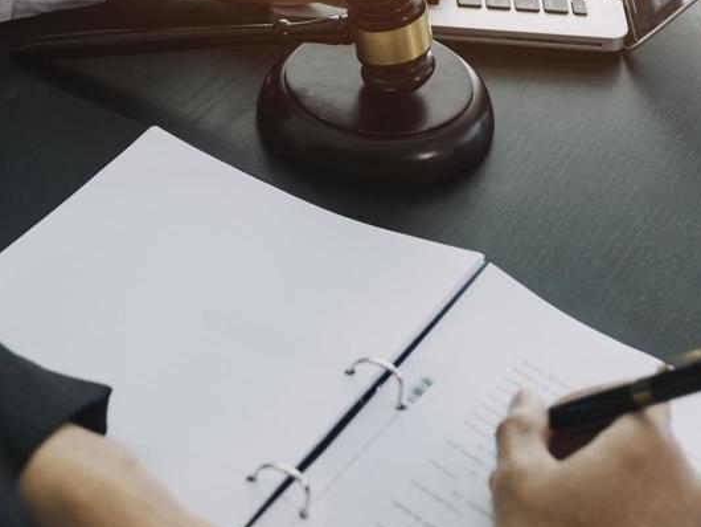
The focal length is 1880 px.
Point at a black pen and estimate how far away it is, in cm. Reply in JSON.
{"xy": [658, 388], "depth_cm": 72.7}
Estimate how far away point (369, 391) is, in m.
0.791
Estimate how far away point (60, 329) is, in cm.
82.3
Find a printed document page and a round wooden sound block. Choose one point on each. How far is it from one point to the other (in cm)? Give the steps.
Printed document page: pixel (208, 313), depth: about 82.8 cm
Round wooden sound block: pixel (374, 121), depth: about 90.7 cm
Offset across the image: about 12.0 cm
Depth offset = 90.7 - 82.8 = 7.9 cm
Distance = sqrt(offset across the image^2 + depth offset^2) = sqrt(12.0^2 + 7.9^2) = 14.4 cm
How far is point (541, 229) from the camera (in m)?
0.881
